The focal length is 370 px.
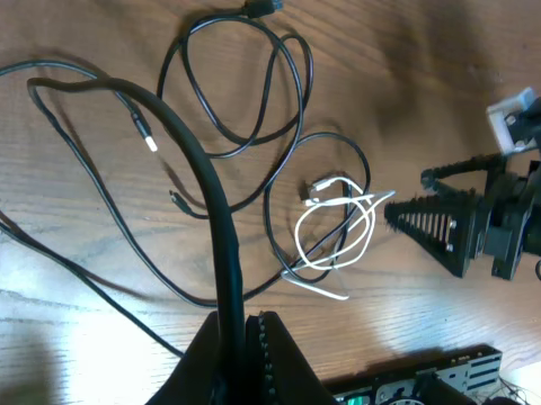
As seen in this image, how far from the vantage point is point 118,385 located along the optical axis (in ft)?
1.103

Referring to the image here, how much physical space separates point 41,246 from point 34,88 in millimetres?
126

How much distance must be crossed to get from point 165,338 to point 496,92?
561 millimetres

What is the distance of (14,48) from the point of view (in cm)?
25.7

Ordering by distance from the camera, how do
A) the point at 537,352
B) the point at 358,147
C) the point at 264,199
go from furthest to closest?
the point at 537,352
the point at 358,147
the point at 264,199

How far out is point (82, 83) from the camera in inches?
10.93

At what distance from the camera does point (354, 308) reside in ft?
1.569

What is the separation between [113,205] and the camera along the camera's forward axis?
1.010ft

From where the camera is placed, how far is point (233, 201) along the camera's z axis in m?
0.368

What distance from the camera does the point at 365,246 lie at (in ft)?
1.545

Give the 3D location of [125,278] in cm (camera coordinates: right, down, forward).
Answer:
(-13.2, 6.9, 32.4)

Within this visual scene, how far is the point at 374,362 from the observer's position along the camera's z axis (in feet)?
1.691

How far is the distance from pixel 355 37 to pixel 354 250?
0.813ft

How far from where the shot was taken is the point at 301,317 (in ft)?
1.432

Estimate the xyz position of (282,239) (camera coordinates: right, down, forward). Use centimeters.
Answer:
(1.2, 4.0, 40.5)

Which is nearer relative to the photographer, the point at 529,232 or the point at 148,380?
the point at 529,232

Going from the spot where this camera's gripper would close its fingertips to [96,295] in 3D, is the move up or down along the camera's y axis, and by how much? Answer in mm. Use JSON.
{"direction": "down", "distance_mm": 49}

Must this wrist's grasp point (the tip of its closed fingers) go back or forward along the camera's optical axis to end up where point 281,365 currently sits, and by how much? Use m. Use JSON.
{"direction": "back", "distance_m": 0.029}

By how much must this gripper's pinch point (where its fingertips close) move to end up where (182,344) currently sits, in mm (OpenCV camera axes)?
(-82, 110, 268)

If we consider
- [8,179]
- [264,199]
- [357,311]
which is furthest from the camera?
[357,311]

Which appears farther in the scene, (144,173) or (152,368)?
(152,368)

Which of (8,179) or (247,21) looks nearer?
(8,179)

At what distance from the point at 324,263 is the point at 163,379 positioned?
0.216m

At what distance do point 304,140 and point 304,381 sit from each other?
351 mm

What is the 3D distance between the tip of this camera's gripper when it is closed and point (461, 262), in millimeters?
246

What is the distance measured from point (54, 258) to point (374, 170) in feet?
1.179

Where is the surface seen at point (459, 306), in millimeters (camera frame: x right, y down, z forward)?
(296, 164, 595)
